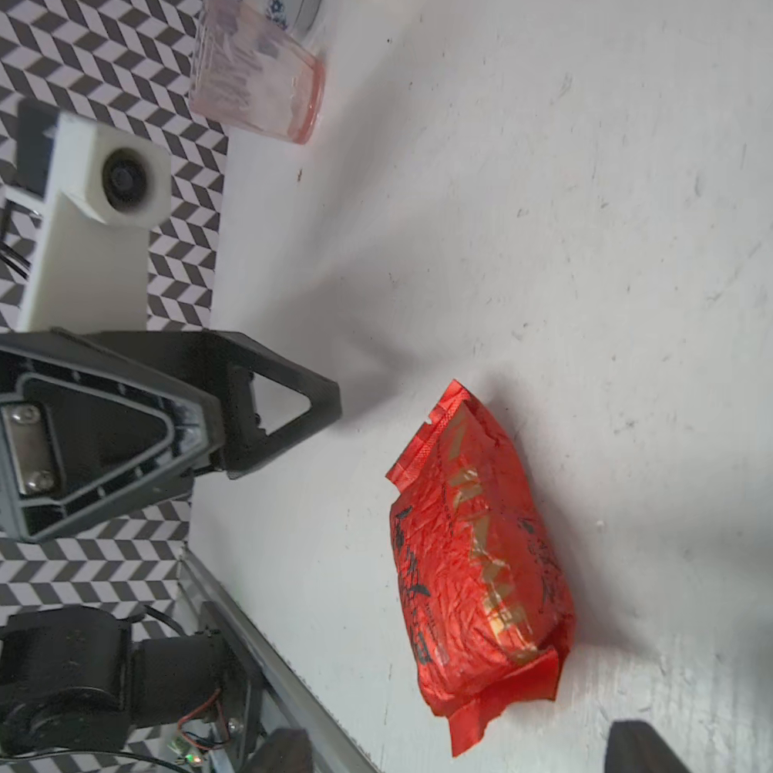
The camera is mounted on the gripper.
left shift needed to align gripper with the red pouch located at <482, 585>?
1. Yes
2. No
2
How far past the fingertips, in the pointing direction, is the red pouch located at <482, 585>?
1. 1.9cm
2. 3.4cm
2
